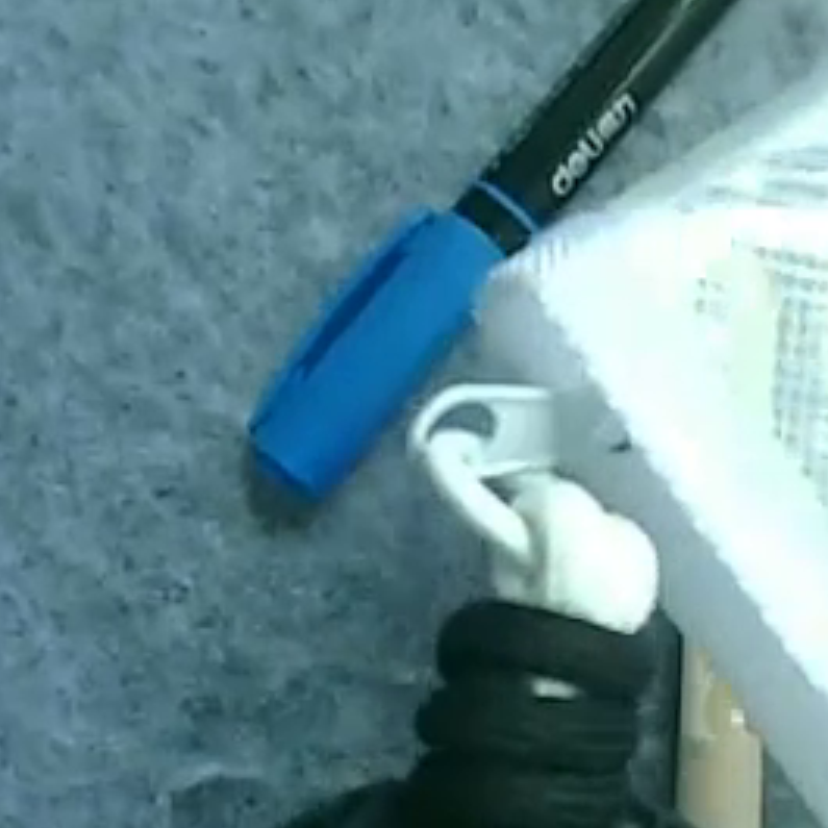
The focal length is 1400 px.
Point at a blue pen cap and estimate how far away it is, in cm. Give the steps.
Position in the image: (389, 326)
Edge pixels: (273, 477), (467, 224)
Span in the image = sqrt((467 - 273)**2 + (477 - 224)**2) = 319 px
Physical span ~ 4.0 cm
Distance = focal length * physical span / span in the image = 1400 * 4.0 / 319 = 17.6 cm
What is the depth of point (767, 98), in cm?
18.8
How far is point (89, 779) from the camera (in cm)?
18.7
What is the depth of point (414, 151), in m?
0.187
